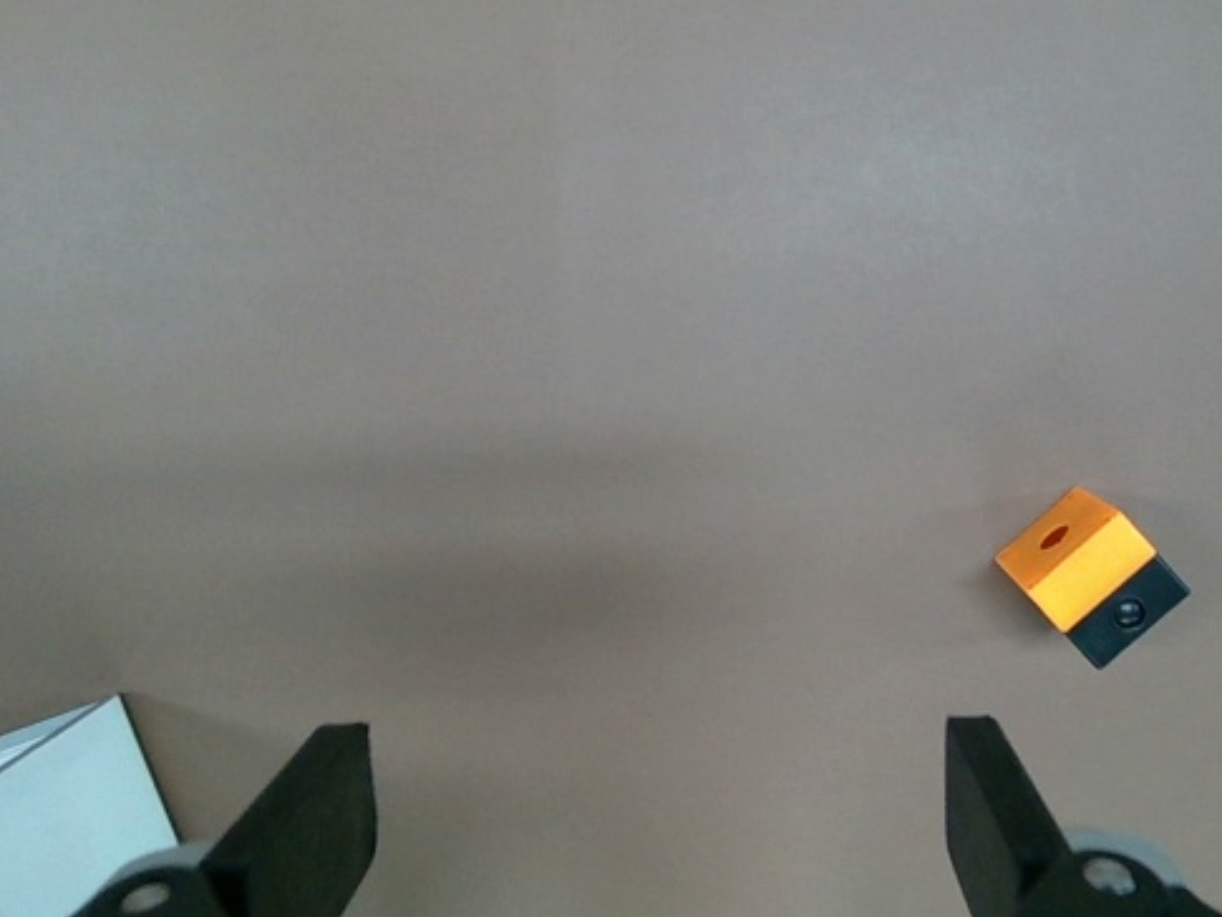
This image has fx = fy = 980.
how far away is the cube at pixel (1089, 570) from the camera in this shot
about 56.0 centimeters
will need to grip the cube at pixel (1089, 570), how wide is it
about 9.0 centimeters
